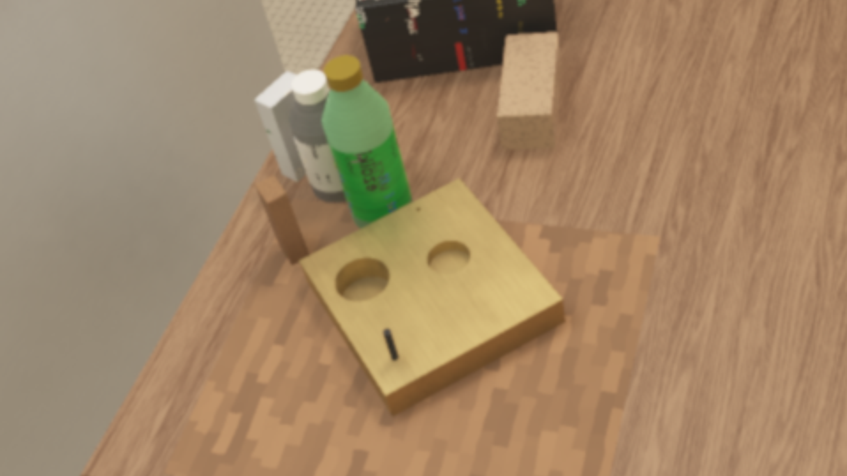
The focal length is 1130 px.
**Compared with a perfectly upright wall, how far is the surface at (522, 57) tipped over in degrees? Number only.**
90

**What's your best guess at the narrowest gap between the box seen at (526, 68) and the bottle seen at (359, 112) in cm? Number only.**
9.8

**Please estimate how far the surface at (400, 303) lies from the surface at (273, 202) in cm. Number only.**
14.0

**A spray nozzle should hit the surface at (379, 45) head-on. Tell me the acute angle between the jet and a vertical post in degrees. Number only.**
90

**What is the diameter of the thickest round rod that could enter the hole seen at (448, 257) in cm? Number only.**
3.7

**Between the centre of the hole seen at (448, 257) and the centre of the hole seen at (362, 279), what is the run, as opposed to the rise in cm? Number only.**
7.5

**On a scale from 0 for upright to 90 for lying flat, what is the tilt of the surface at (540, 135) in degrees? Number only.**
0

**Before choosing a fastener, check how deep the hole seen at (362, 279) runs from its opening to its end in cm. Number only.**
2.6

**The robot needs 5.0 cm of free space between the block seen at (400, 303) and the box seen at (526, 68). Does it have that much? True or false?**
True

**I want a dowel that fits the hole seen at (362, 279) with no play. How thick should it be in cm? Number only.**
4.8

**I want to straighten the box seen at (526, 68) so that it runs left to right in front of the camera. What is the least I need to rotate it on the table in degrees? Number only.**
83

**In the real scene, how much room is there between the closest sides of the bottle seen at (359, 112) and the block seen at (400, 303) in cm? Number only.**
0.8

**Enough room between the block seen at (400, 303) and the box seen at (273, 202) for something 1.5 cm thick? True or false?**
True

